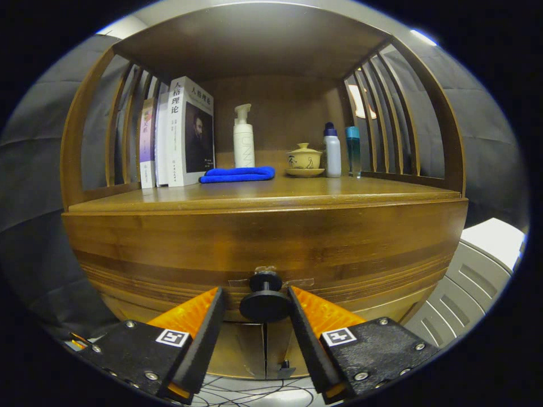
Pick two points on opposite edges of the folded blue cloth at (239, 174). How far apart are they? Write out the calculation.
Actual size ≈ 13.7 cm
Opposite edges: (203, 176), (275, 173)
Size in the image = √((275 − 203)² + (176 − 173)²) = 72 px
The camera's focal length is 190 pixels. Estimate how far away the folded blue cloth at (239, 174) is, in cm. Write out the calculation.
Distance from the camera = focal length × actual size / size in the image = 190 × 13.7 / 72 = 36.2 cm
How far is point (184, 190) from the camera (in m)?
0.24
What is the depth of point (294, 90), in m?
0.41
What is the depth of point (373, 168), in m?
0.37
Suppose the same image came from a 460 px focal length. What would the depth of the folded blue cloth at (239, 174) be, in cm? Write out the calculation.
Distance from the camera = focal length × actual size / size in the image = 460 × 13.7 / 72 = 87.5 cm
